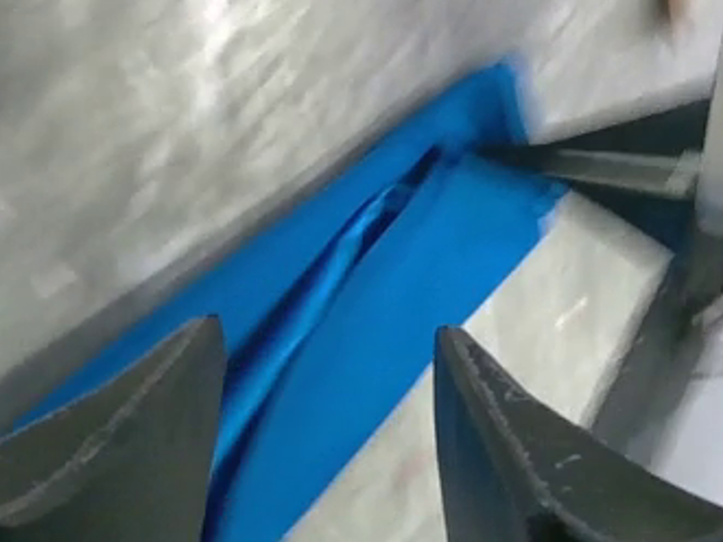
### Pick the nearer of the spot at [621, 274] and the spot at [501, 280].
The spot at [501, 280].

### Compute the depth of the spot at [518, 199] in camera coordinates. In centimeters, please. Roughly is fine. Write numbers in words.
Thirty-five centimetres.

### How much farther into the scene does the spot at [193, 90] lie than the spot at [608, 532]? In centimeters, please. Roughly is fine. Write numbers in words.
Seventeen centimetres.

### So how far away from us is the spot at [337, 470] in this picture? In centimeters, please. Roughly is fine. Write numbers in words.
Thirty centimetres.

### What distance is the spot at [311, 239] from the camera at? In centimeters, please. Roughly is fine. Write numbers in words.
Twenty-seven centimetres.

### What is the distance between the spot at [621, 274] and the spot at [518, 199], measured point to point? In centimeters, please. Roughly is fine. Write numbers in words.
Fifteen centimetres.

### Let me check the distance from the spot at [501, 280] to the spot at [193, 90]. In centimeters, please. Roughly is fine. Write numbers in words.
Sixteen centimetres.

